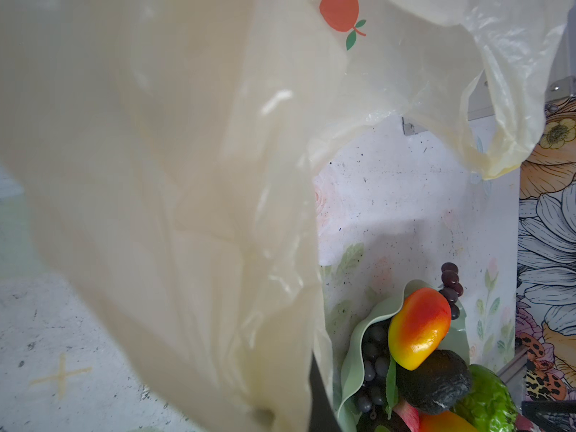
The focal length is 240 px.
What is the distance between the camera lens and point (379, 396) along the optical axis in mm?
256

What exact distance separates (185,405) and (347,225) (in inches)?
9.22

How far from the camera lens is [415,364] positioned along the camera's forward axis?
0.249 meters

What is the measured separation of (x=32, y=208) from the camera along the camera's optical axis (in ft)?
0.560

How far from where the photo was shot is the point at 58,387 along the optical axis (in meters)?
0.186

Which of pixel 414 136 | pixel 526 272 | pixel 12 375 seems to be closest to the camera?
pixel 12 375

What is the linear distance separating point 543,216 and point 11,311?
891 millimetres

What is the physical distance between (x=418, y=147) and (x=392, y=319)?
238mm

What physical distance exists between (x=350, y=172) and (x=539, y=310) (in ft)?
2.194

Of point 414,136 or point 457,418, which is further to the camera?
point 414,136

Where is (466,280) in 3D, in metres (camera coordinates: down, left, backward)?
(0.112, -0.334, -0.448)

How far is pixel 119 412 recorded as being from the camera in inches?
8.06

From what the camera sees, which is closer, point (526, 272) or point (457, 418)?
point (457, 418)

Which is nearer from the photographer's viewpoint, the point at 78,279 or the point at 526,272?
the point at 78,279

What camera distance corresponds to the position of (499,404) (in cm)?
27.8

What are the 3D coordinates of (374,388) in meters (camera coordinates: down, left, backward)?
(0.171, -0.092, -0.260)

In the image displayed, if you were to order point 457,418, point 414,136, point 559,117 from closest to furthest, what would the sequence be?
point 457,418 → point 414,136 → point 559,117

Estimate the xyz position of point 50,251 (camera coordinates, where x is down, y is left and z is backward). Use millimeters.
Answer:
(24, 168, -177)

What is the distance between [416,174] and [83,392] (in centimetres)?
43.0

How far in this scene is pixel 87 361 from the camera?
19.2cm

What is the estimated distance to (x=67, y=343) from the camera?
186 mm

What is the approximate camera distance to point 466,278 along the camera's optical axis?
45.0 cm

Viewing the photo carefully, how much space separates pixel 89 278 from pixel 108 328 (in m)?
0.041
